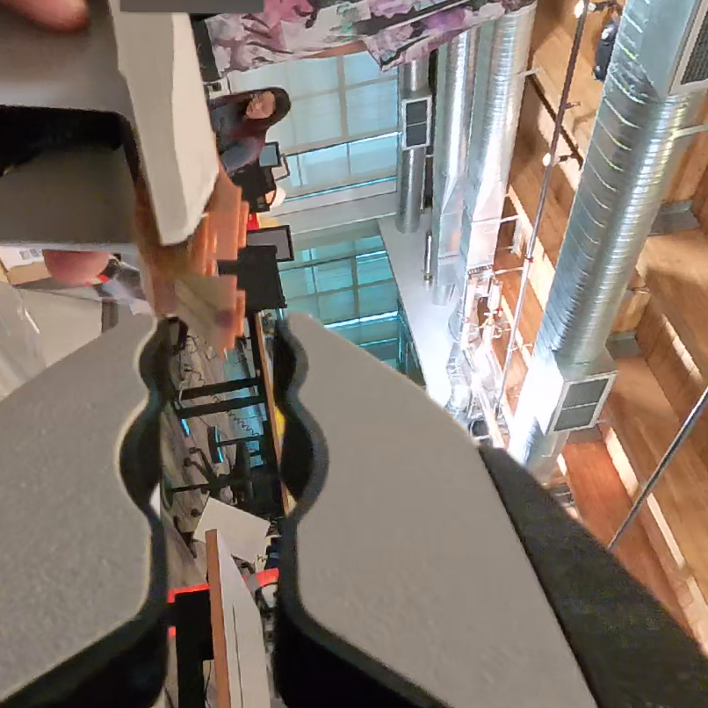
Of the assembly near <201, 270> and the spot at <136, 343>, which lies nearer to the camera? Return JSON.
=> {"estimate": "spot at <136, 343>"}
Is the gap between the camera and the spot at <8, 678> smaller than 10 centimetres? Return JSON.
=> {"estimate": true}
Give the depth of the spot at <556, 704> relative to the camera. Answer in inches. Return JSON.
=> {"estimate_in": 2.7}
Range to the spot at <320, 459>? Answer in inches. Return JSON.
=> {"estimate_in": 3.6}
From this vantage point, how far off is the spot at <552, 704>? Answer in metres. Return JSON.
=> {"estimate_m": 0.068}
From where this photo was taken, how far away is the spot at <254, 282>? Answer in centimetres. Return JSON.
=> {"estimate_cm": 360.7}
